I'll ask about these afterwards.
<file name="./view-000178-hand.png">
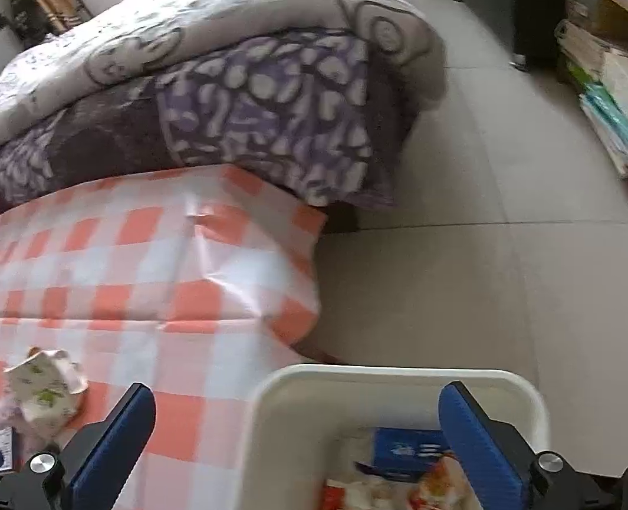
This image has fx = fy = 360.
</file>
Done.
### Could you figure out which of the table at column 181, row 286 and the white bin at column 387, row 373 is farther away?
When the table at column 181, row 286 and the white bin at column 387, row 373 are compared by camera distance, the farther is the table.

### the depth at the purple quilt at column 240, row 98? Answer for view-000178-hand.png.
The range from the camera to the purple quilt at column 240, row 98 is 42.4cm.

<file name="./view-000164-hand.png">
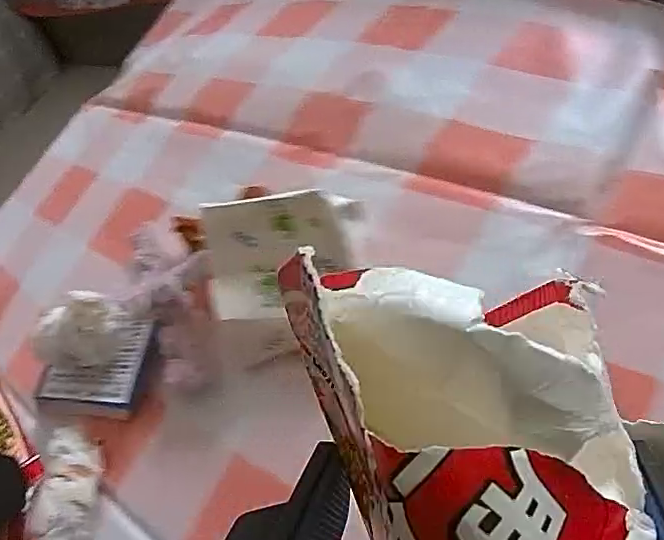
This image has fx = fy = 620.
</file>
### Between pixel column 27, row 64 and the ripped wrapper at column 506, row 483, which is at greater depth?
Checking pixel column 27, row 64 against the ripped wrapper at column 506, row 483, the farther from the camera turns out to be pixel column 27, row 64.

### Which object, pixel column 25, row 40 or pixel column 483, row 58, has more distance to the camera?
Between pixel column 25, row 40 and pixel column 483, row 58, the one lying at greater depth is pixel column 25, row 40.

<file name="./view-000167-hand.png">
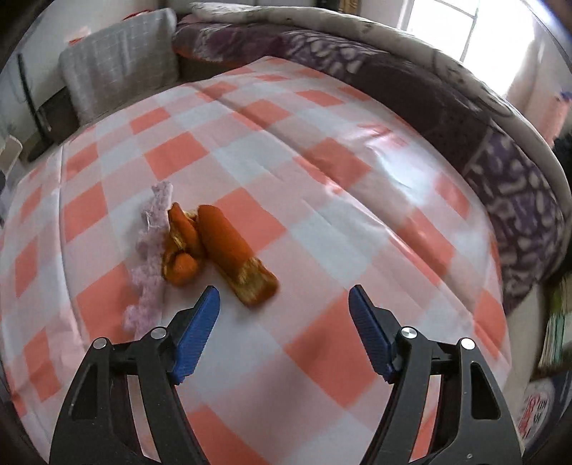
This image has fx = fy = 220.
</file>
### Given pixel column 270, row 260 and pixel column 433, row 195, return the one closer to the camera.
Of the two, pixel column 270, row 260 and pixel column 433, row 195, the one nearest the camera is pixel column 270, row 260.

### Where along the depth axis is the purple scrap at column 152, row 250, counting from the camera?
The purple scrap at column 152, row 250 sits 12.6cm from the camera.

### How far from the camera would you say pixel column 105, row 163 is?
Relative to the camera, pixel column 105, row 163 sits at a depth of 18.4cm.

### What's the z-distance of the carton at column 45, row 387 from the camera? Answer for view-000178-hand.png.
The z-distance from the camera to the carton at column 45, row 387 is 28.6cm.

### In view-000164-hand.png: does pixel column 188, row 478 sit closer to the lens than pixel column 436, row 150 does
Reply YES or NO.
YES

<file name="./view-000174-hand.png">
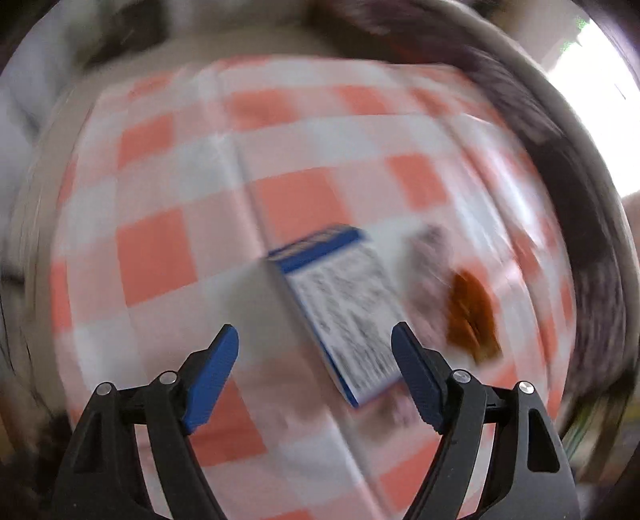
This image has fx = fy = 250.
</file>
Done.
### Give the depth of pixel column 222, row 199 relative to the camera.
From the viewpoint of this photo, pixel column 222, row 199 is 15.8cm away.

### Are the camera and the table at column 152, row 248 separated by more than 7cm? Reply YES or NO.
YES

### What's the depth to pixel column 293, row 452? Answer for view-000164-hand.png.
Looking through the camera, pixel column 293, row 452 is about 29.0cm away.

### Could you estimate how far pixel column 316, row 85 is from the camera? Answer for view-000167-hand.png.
The camera sees pixel column 316, row 85 at a depth of 32.4cm.

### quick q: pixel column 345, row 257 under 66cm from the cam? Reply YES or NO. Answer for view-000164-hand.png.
YES

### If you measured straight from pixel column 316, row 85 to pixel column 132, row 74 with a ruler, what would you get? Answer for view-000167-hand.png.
From pixel column 316, row 85 to pixel column 132, row 74 it is 117.0cm.

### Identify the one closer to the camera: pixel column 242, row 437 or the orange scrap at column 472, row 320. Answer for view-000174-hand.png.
Of pixel column 242, row 437 and the orange scrap at column 472, row 320, the camera is closer to pixel column 242, row 437.

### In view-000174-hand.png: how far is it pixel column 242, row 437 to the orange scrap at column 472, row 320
Taking depth into account, pixel column 242, row 437 and the orange scrap at column 472, row 320 are 18.0cm apart.

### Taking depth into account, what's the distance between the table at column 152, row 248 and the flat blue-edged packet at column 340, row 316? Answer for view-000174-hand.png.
The real-world distance between the table at column 152, row 248 and the flat blue-edged packet at column 340, row 316 is approximately 12.9cm.

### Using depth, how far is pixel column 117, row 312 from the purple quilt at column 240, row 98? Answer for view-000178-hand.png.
As the crow flies, pixel column 117, row 312 to the purple quilt at column 240, row 98 is 29.5cm.

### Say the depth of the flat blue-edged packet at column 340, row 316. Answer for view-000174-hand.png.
The flat blue-edged packet at column 340, row 316 sits 13.4cm from the camera.

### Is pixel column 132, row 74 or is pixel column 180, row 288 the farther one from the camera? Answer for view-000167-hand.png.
Of pixel column 132, row 74 and pixel column 180, row 288, the more distant from the viewpoint is pixel column 132, row 74.

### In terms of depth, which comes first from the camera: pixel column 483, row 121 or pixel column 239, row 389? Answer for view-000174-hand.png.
Comparing pixel column 483, row 121 with pixel column 239, row 389, the nearer to the camera is pixel column 239, row 389.

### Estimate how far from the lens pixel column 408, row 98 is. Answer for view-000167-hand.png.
The camera sees pixel column 408, row 98 at a depth of 29.2cm.

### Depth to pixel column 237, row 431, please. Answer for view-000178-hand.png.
Along the camera's viewing axis, pixel column 237, row 431 is 25.3cm out.

